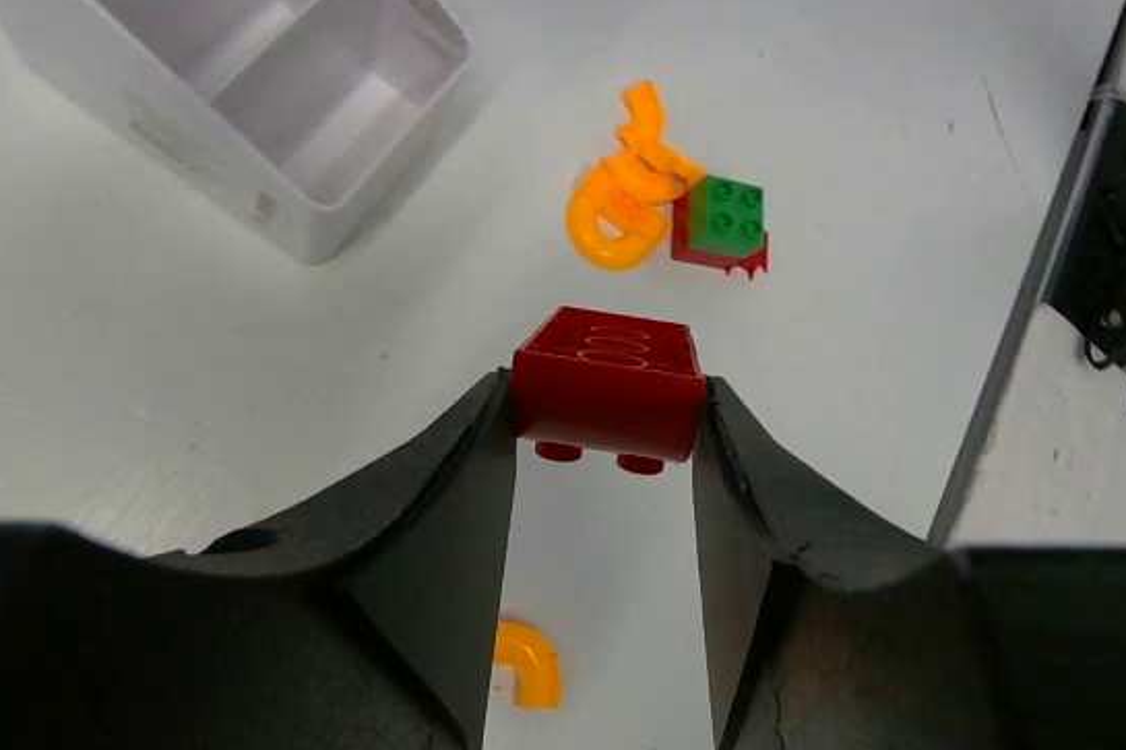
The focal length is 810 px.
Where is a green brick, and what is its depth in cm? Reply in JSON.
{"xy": [726, 217], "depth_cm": 38.2}
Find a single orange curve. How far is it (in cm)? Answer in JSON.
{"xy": [527, 664], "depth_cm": 32.6}
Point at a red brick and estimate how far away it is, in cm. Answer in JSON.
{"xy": [608, 381], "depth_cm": 13.6}
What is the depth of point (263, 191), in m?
0.28
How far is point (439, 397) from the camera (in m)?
0.34
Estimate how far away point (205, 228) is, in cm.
32.3
